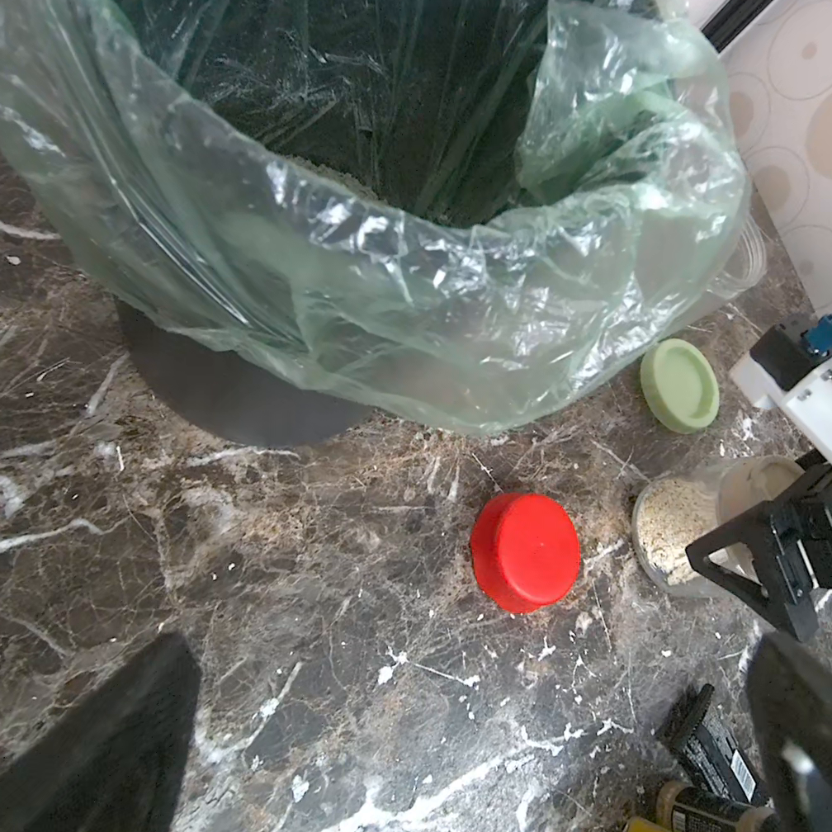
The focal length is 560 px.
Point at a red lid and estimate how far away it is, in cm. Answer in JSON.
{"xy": [523, 534], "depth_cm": 35.5}
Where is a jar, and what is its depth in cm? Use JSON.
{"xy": [694, 500], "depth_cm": 46.8}
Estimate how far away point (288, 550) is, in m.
0.318
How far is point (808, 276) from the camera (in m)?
0.731
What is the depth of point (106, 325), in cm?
31.4
